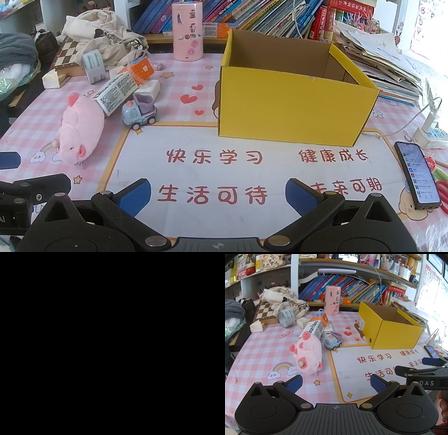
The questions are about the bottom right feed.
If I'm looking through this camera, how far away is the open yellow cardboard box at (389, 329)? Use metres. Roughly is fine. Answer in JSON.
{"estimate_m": 0.30}
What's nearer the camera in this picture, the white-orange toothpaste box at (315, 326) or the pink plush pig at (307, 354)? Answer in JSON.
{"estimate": "pink plush pig"}
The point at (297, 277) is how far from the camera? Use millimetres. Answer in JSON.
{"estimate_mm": 441}
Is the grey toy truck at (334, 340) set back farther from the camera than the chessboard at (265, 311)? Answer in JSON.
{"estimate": false}
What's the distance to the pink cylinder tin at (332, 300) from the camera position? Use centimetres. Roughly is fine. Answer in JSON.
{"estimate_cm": 50}
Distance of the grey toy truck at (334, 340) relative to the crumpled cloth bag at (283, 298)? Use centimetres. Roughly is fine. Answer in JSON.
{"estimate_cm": 36}
